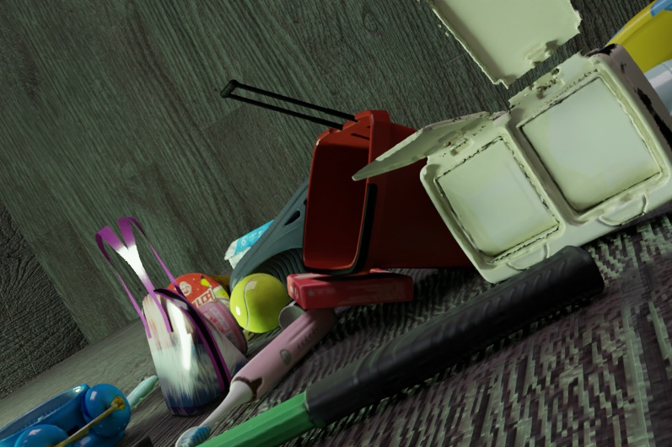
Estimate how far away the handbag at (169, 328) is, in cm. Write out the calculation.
Opposite edges: (124, 217), (206, 408)
True span ≈ 17.7 cm
Span in the image = √((206 − 124)² + (408 − 217)²) = 208 px
Focal length ≈ 770 px
Depth = focal length × true span ÷ span in the image = 770 × 17.7 ÷ 208 = 65.5 cm
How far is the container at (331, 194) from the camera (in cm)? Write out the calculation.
Opposite edges: (241, 261), (470, 261)
True span ≈ 17.4 cm
Span in the image = 470 − 241 = 229 px
Depth = focal length × true span ÷ span in the image = 770 × 17.4 ÷ 229 = 58.5 cm
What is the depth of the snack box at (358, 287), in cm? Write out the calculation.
Opposite edges: (288, 292), (413, 288)
True span ≈ 10.7 cm
Span in the image = √((413 − 288)² + (292 − 288)²) = 125 px
Depth = focal length × true span ÷ span in the image = 770 × 10.7 ÷ 125 = 65.9 cm
